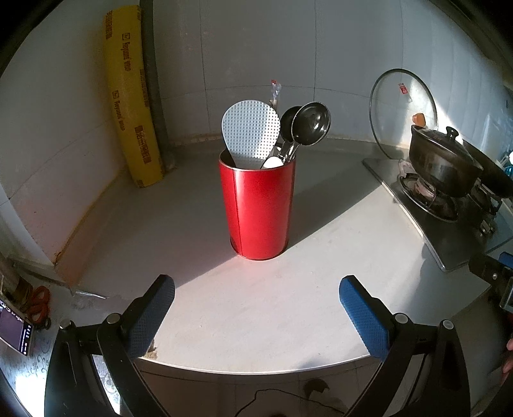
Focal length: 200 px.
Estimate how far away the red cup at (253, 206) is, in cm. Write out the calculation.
Actual span ≈ 8.1 cm
Endpoints: (224, 203), (290, 210)
Span in the image = √((290 − 224)² + (210 − 203)²) = 66 px
Depth = focal length × actual span / span in the image = 200 × 8.1 / 66 = 24.5 cm
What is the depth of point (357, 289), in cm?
8.7
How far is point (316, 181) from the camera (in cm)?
41.8
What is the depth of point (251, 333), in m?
0.20
